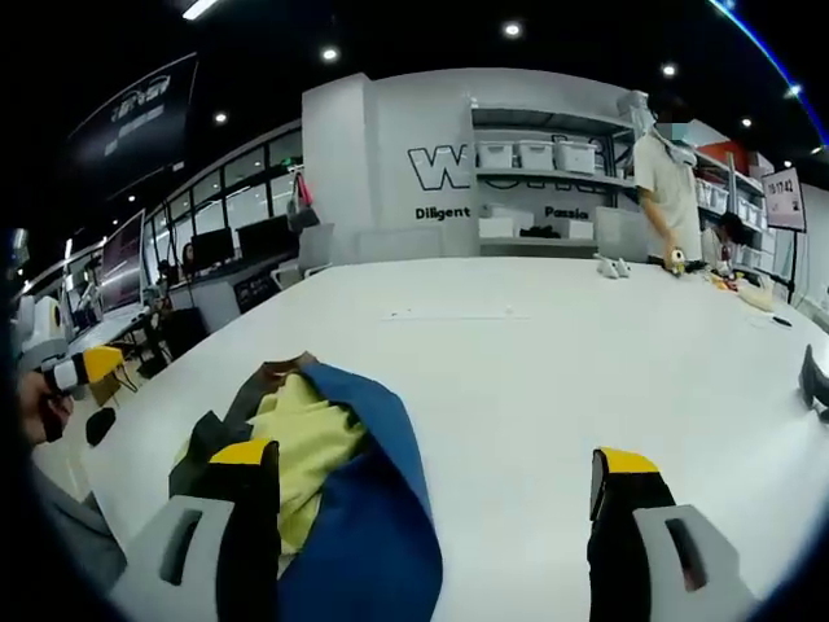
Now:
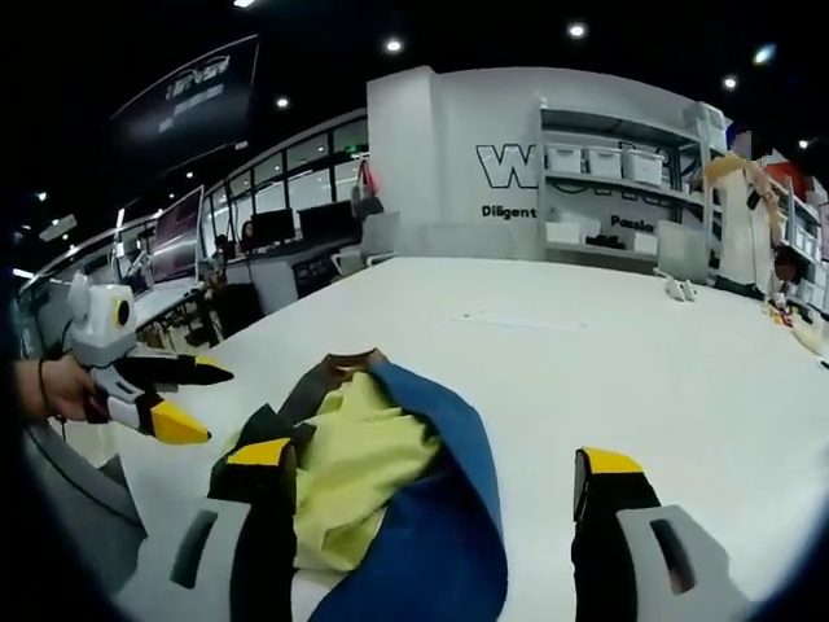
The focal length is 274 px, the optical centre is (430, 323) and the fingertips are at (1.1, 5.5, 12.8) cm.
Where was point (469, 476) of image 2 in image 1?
[390, 455]
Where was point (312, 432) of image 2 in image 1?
[250, 431]
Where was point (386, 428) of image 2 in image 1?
[314, 419]
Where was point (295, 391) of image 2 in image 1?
[237, 400]
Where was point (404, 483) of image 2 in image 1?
[334, 468]
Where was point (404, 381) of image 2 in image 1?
[331, 377]
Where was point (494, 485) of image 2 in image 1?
[418, 464]
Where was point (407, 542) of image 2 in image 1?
[342, 524]
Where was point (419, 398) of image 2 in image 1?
[343, 390]
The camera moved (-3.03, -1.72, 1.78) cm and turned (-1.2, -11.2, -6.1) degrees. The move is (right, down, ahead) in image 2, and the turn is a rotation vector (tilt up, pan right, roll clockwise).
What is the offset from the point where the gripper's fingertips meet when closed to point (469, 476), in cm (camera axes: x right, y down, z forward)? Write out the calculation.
In image 1: (390, 455)
Lens distortion: too large to triangulate
Estimated depth ≈ 16.9 cm
Right of the camera ≈ 2.7 cm
Down from the camera ≈ 10.6 cm
From the fingertips = (right, down, depth) − fingertips = (2.7, 10.6, 16.9) − (1.1, 5.5, 12.8) = (1.6, 5.1, 4.1) cm
Between the fingers? no
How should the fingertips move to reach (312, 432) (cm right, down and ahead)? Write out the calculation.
In image 1: (250, 431)
Lens distortion: too large to triangulate
Estimated depth ≈ 21.3 cm
Right of the camera ≈ -10.4 cm
Down from the camera ≈ 9.6 cm
From the fingertips = (right, down, depth) − fingertips = (-10.4, 9.6, 21.3) − (1.1, 5.5, 12.8) = (-11.5, 4.1, 8.5) cm
Between the fingers? no
